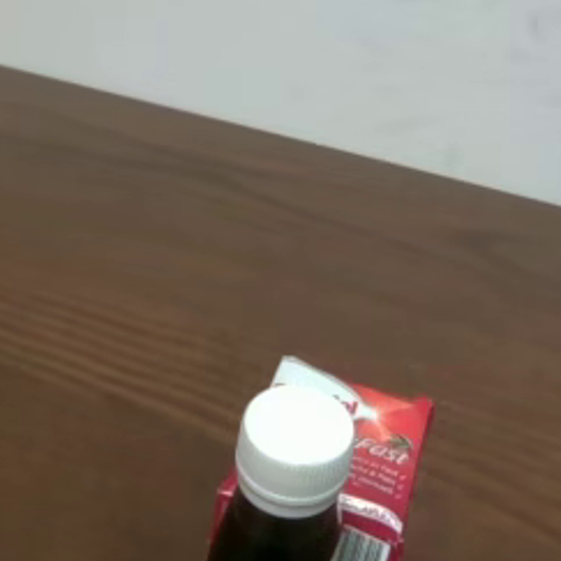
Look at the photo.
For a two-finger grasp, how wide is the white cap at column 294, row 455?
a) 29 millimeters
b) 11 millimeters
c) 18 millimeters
a

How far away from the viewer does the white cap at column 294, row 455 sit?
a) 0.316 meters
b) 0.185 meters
b

